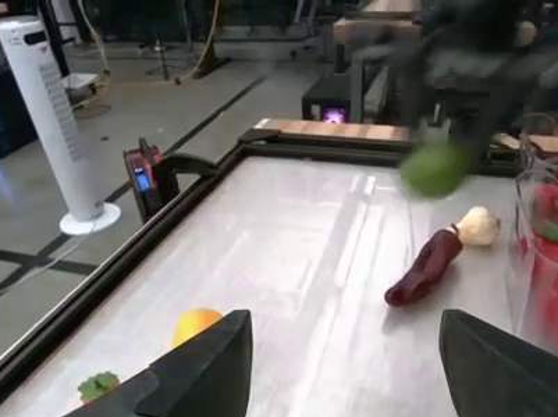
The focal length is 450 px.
### The dark red chili at pixel [425, 267] is on the left or the right of the end effector? Tell me briefly.
Going by the photo, right.

### How far must the end effector move forward until its tips are level with the dark red chili at pixel [425, 267]? Round it. Tell me briefly.
Approx. 33 cm.

